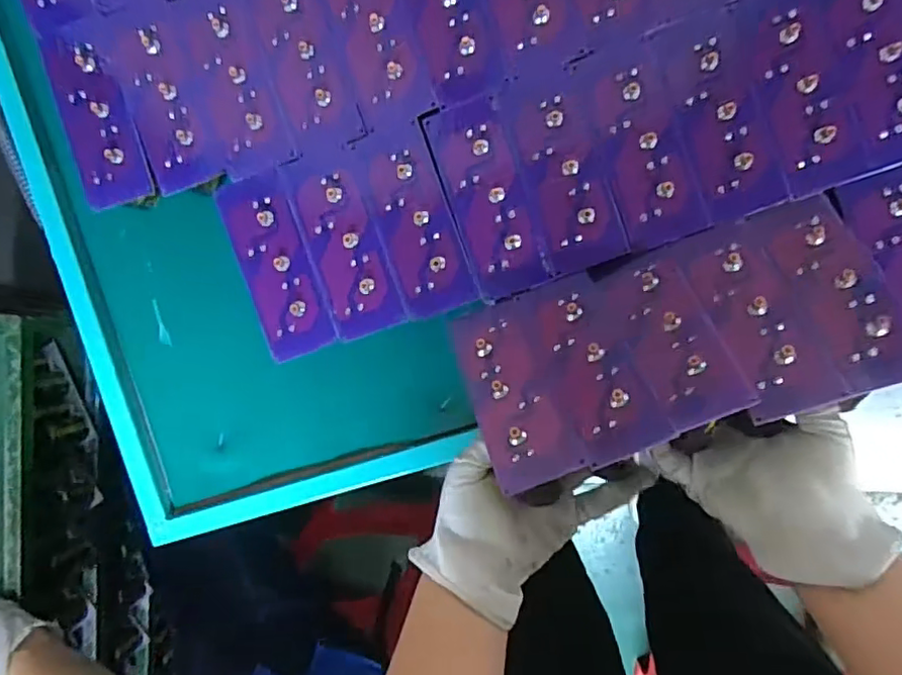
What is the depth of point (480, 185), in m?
0.421
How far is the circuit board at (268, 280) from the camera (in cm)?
44.2
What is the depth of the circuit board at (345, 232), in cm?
43.7
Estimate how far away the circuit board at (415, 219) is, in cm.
43.0
